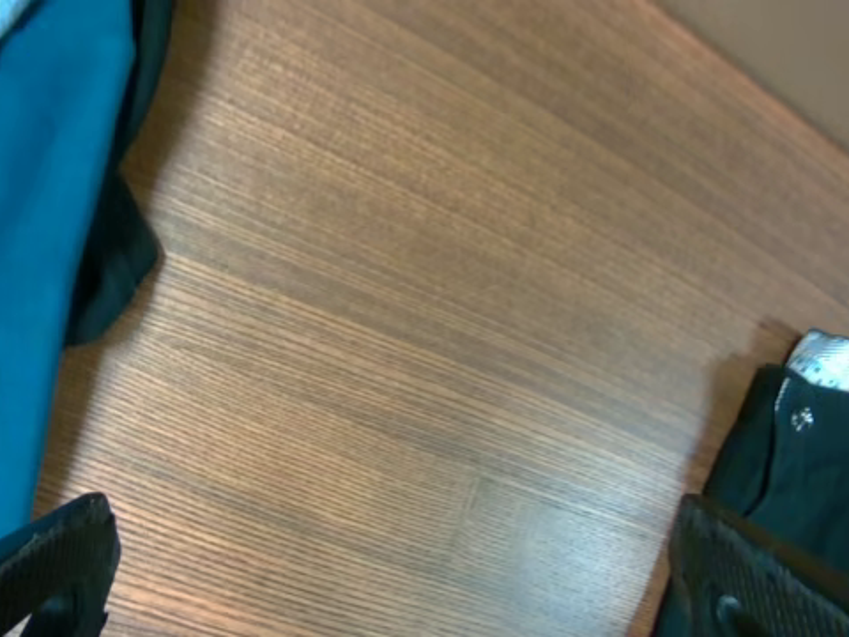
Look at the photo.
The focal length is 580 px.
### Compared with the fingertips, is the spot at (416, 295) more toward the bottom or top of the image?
Top

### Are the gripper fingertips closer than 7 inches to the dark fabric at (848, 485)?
No

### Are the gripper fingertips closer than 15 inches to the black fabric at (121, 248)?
Yes

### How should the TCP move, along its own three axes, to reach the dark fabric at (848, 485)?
10.5 inches right; 6.5 inches down; 7.5 inches forward

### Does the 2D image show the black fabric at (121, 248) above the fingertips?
Yes

